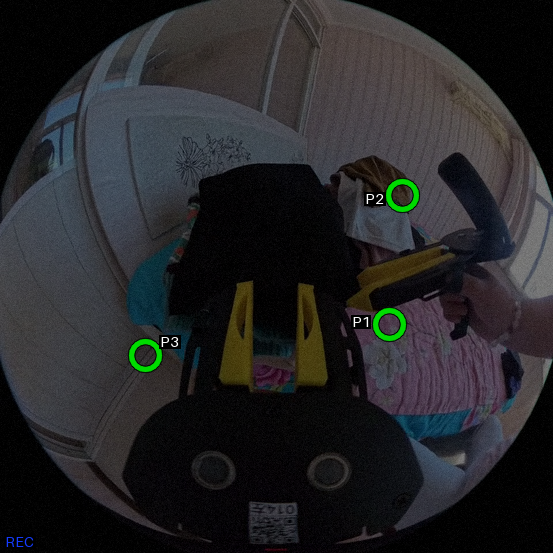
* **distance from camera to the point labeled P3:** 71.3 centimeters.
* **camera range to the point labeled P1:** 36.5 centimeters.
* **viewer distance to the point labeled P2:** 39.8 centimeters.
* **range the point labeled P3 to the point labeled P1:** 119.5 centimeters.
